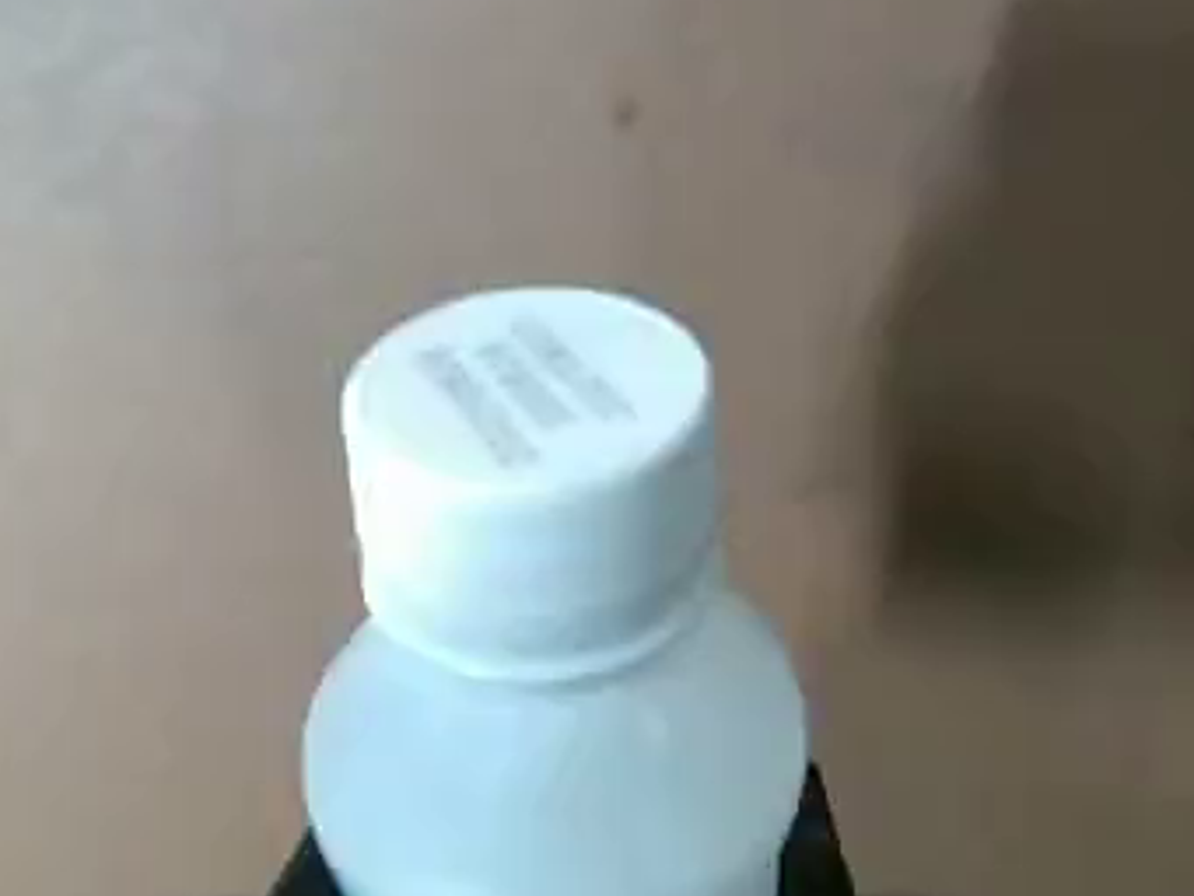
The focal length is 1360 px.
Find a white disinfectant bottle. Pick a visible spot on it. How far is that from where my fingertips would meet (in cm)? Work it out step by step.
Where the fingertips would meet: pixel (588, 817), depth ~ 15.6 cm
White disinfectant bottle: pixel (554, 747), depth ~ 10.2 cm
Forward = object depth - fingertip depth = 10.2 - 15.6 = -5.4 cm
Right of the fingertips ~ 0.0 cm
Down from the fingertips ~ -2.4 cm
Total distance = sqrt(forward**2 + right**2 + down**2) = sqrt((-5.4)**2 + 0.0**2 + (-2.4)**2) = 5.9 cm
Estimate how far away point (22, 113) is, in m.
0.183
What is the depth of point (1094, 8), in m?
0.146
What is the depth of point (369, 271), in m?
0.185
